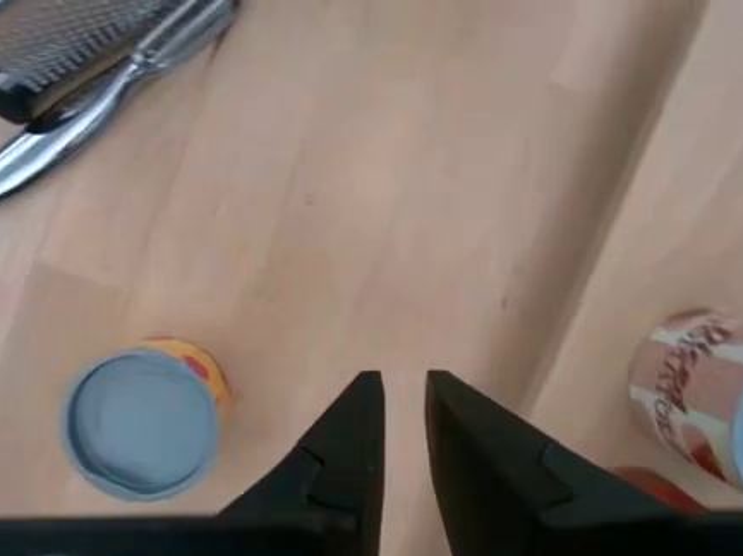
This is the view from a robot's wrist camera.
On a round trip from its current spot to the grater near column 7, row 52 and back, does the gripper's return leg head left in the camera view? no
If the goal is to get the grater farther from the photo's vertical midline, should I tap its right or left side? right
